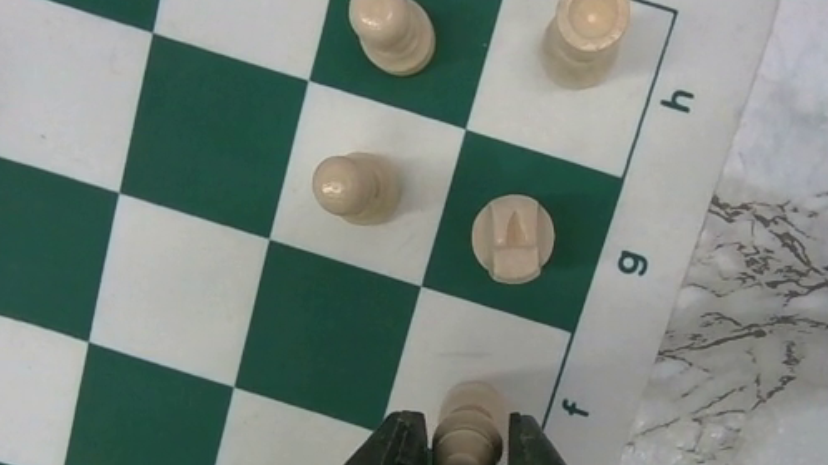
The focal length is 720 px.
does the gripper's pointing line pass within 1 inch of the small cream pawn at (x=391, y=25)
No

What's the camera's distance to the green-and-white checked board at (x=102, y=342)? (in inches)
6.8

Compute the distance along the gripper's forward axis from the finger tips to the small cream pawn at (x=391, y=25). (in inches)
2.0

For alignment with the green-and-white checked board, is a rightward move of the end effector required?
No

